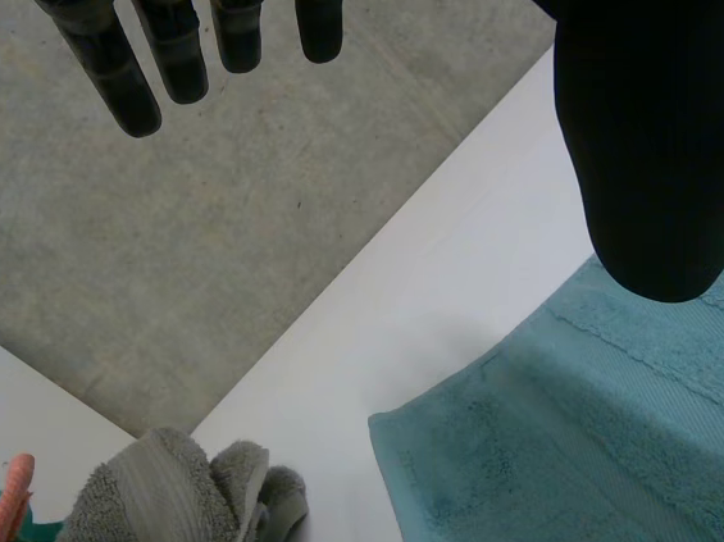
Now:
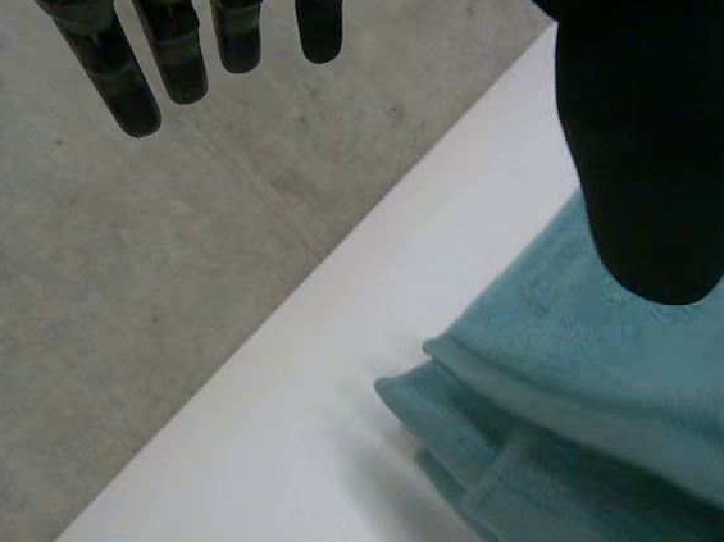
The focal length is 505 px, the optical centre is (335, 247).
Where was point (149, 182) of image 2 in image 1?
[290, 67]
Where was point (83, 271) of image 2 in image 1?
[235, 156]
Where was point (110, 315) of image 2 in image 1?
[260, 199]
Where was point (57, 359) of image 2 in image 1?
[215, 239]
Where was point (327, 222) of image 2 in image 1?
[462, 106]
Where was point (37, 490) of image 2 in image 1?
[205, 355]
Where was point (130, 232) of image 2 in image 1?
[274, 118]
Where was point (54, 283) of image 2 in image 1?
[210, 168]
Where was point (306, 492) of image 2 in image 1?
[504, 324]
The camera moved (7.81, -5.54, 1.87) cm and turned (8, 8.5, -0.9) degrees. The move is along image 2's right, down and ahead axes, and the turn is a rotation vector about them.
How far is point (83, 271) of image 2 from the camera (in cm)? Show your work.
In image 1: (235, 156)
Lens distortion: small
Corrected for the turn = (235, 156) rotated by (-8, -8.5, 0.9) degrees = (157, 223)
Parallax in x = 157 - 83 = 74 px
Pixels from centre = 157 - 335 = -178 px
Depth = (focal length * move right - pixels from centre * move ahead) / parallax = (505 * 7.81 - (-178) * 1.87) / 74 = (3944.05 - (-332.86)) / 74 = 4276.91 / 74 = 57.8 cm
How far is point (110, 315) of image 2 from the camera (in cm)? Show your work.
In image 1: (260, 199)
Lens distortion: small
Corrected for the turn = (260, 199) rotated by (-8, -8.5, 0.9) degrees = (182, 268)
Parallax in x = 182 - 110 = 72 px
Pixels from centre = 182 - 335 = -153 px
Depth = (focal length * move right - pixels from centre * move ahead) / parallax = (505 * 7.81 - (-153) * 1.87) / 72 = (3944.05 - (-286.11)) / 72 = 4230.16 / 72 = 58.8 cm
